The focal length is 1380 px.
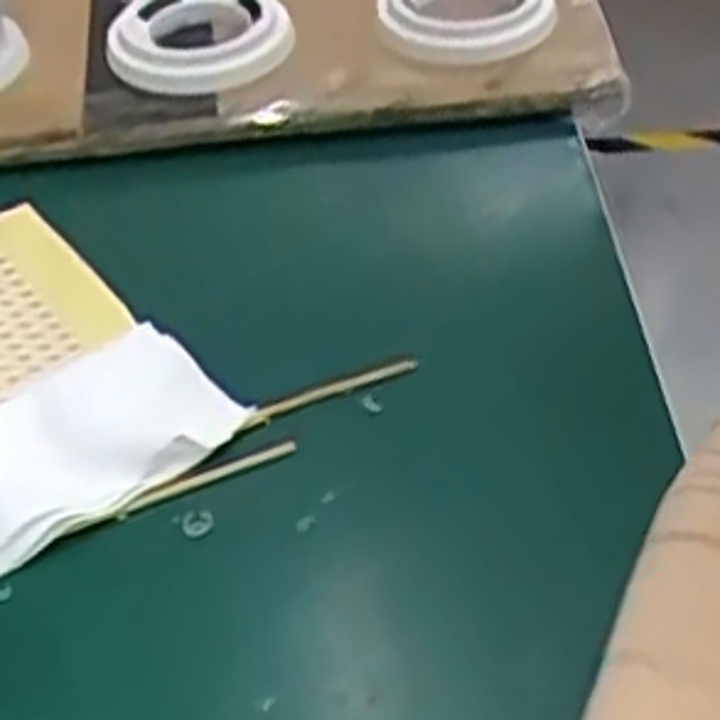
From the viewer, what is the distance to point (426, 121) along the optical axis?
1.769ft

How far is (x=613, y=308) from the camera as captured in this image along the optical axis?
0.709 m

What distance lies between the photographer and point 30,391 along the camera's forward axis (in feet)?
1.353

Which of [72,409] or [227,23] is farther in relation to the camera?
[227,23]

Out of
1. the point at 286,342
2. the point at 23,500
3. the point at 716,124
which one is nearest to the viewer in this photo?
the point at 23,500

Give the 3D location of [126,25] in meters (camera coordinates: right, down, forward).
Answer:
(-0.094, -0.135, 0.577)

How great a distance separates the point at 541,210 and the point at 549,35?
0.339 ft

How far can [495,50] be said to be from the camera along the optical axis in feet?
1.823

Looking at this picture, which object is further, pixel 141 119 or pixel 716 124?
pixel 716 124

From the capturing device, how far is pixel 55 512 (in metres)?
0.390

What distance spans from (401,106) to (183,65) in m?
0.089

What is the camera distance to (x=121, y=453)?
0.403 m

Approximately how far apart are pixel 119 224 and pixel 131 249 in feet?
0.043

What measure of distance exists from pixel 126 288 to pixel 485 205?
0.159 m

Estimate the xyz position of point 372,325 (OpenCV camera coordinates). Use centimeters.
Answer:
(0.6, -1.5, 61.5)

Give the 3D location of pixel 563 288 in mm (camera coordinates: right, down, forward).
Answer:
(100, -35, 677)

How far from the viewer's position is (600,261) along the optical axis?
688 millimetres

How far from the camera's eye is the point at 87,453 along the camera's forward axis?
400mm

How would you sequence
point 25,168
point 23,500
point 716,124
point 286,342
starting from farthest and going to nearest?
point 716,124 > point 286,342 > point 25,168 > point 23,500

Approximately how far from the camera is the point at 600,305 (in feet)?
2.297

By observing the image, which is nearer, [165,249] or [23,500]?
[23,500]

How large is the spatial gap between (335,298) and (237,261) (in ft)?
0.152

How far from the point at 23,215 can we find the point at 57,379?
0.119m
